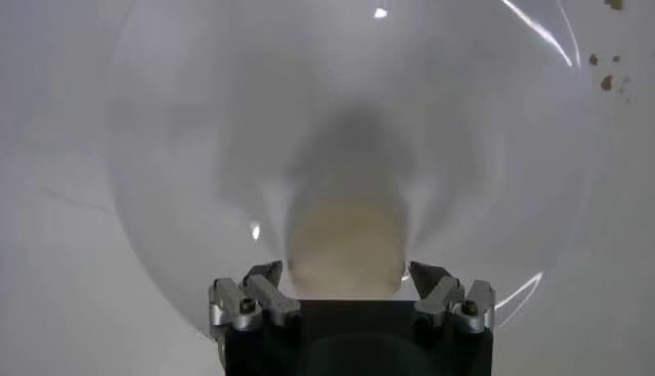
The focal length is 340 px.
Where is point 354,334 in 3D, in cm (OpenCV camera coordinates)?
(1.0, 6.0, 13.7)

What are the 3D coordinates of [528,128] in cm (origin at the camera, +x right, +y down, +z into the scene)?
(14.2, -4.4, 24.0)

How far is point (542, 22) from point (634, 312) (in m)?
0.238

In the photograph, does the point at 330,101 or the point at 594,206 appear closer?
the point at 330,101

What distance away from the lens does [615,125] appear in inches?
9.90

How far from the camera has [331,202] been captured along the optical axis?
240 millimetres

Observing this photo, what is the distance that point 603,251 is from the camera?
10.30 inches

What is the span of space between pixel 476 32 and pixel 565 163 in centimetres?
11.5

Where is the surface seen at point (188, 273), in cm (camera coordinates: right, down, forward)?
(-10.0, 5.9, 23.4)

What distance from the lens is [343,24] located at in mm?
225

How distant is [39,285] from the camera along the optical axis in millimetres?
237

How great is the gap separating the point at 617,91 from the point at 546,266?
0.465 ft

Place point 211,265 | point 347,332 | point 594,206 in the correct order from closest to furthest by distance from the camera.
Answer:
point 347,332
point 211,265
point 594,206

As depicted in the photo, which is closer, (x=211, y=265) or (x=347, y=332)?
(x=347, y=332)

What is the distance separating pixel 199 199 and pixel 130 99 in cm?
7.6

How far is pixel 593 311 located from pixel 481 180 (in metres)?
0.145

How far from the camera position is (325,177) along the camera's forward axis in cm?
24.0

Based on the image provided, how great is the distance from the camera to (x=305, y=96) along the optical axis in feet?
0.761

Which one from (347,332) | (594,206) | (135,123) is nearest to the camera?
(347,332)

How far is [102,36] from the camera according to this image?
0.224 meters

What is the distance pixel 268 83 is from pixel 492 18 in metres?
0.158

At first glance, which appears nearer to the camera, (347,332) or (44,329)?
(347,332)

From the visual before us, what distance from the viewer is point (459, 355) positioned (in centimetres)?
13.0
